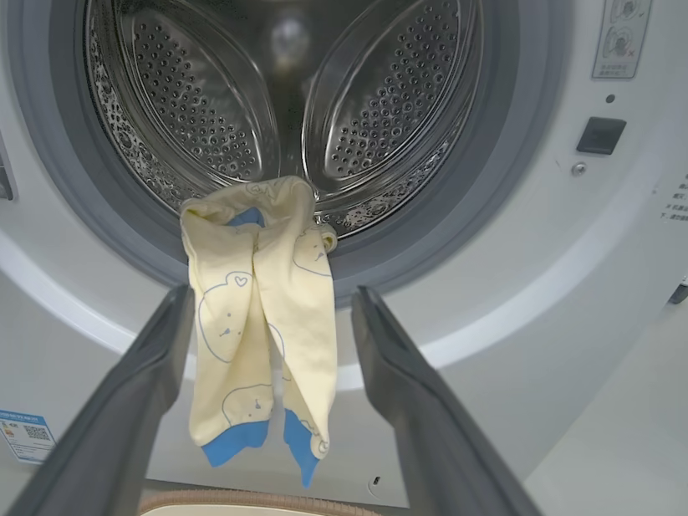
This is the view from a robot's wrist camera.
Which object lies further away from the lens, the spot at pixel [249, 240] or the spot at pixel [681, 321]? The spot at pixel [681, 321]
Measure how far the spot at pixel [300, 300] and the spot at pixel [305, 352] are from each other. 0.040 metres
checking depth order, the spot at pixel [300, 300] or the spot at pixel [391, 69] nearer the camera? The spot at pixel [300, 300]
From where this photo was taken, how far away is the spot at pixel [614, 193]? 0.287 metres
